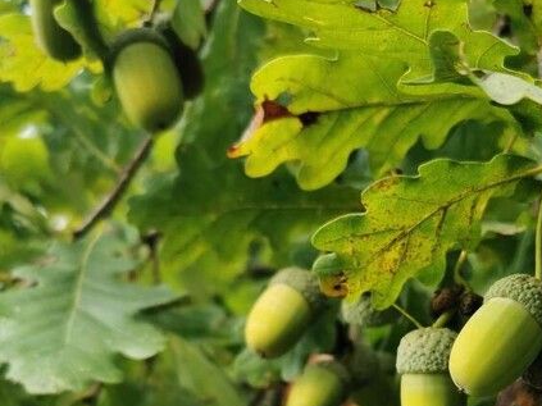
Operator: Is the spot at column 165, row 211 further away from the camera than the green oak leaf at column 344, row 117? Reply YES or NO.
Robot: YES.
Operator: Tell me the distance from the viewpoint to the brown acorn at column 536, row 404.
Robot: 14 inches.
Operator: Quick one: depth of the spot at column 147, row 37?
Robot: 17 inches.
